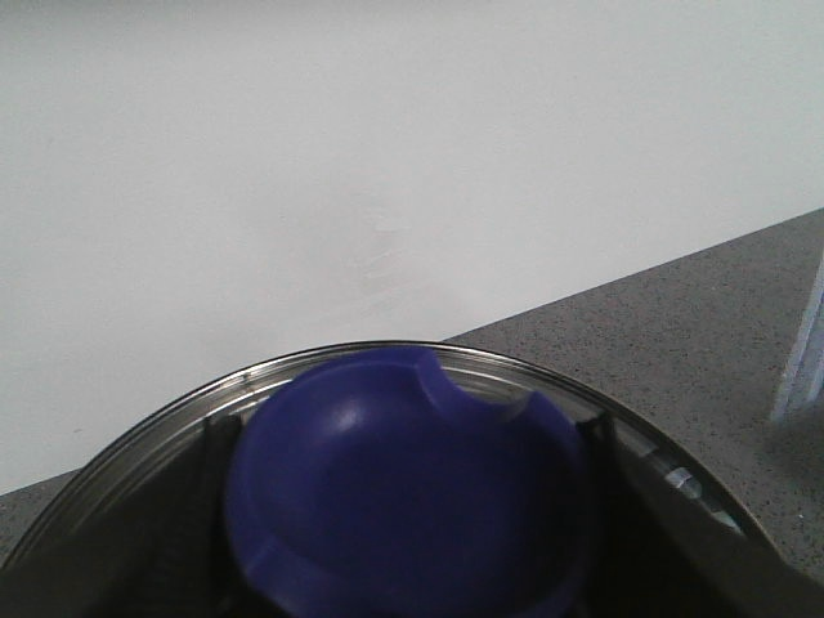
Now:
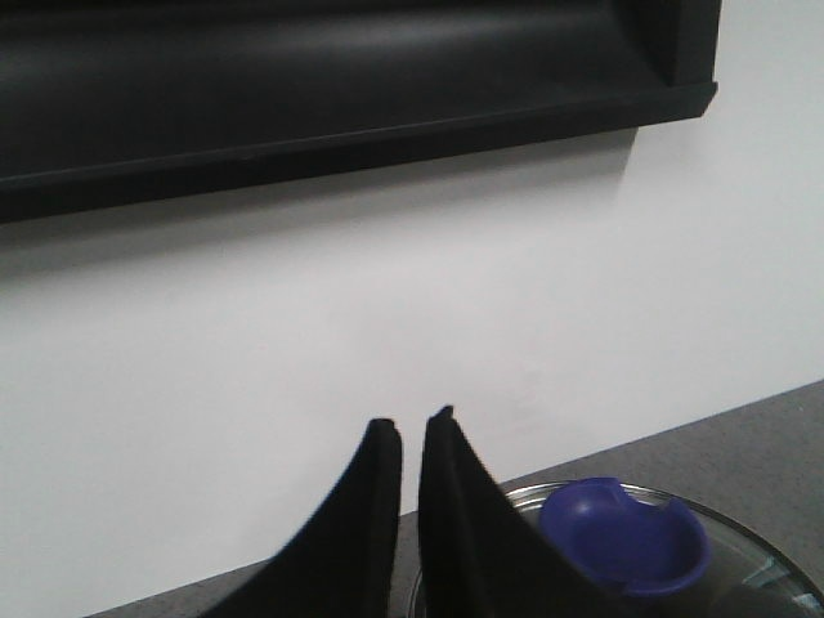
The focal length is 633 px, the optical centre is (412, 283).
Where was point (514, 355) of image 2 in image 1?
[357, 204]
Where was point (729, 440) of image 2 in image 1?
[626, 311]
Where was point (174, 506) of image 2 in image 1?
out of view
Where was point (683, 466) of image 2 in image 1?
[571, 343]
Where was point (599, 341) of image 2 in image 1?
[474, 187]
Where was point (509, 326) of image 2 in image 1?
[347, 161]
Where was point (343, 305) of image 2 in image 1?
[64, 115]
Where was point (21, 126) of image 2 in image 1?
out of view
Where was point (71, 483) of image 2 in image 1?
out of view
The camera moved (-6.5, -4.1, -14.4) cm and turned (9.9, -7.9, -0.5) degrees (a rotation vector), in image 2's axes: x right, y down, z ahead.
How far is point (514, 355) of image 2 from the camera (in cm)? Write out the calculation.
Match in image 1: (357, 204)
Lens distortion: small
Corrected for the turn = (357, 204) rotated by (-9.9, 7.9, 0.5) degrees = (445, 314)
Disparity in x = 445 - 514 = -69 px
Pixels from centre = 445 - 412 = 33 px
Depth = (focal length * move right - pixels from centre * move ahead) / disparity = (633 * (-6.5) - 33 * (-14.4)) / (-69) = (-4114.5 - (-475.2)) / (-69) = -3639.3 / (-69) = 52.7 cm
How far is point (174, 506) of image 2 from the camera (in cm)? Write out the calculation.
Match in image 1: out of view, so can't triangulate
Depth ~ 46.4 cm
